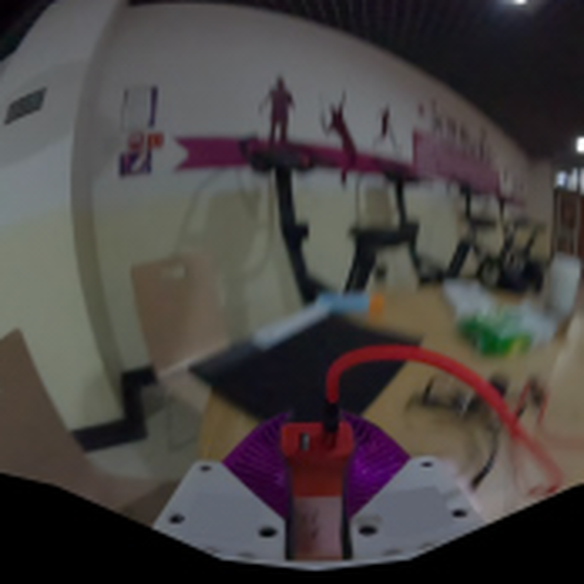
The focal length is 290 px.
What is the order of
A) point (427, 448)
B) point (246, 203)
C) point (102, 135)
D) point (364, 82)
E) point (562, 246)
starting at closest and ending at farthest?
point (427, 448) → point (102, 135) → point (246, 203) → point (364, 82) → point (562, 246)

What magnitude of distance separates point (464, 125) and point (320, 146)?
100.81 inches

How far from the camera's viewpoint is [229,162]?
169.3 cm

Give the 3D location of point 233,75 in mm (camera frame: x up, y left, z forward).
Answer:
(1431, 421, 1511)

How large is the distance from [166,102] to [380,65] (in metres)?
2.012

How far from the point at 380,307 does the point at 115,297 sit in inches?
60.57

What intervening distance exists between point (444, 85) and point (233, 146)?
295.4cm

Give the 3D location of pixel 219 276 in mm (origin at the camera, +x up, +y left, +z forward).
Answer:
(100, 466, 1858)

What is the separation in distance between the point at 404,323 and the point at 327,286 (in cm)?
93.2

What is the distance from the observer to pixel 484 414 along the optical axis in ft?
0.894

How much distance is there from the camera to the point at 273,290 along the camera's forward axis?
6.818ft

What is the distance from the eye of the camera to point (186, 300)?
3.832 feet

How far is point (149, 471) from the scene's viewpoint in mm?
1014

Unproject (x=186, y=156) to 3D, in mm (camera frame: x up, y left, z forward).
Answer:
(812, 643, 1540)

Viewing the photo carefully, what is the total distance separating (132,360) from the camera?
1.648 metres

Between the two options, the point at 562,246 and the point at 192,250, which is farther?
the point at 562,246

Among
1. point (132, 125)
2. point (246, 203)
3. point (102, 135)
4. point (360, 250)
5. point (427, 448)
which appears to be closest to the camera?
point (427, 448)

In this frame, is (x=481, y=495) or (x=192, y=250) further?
(x=192, y=250)

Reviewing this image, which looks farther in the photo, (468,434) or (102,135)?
(102,135)

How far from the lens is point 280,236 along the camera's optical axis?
2.010m

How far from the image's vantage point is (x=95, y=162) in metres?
1.247

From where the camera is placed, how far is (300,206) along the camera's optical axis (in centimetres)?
203.6

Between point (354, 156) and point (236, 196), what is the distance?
105.0cm
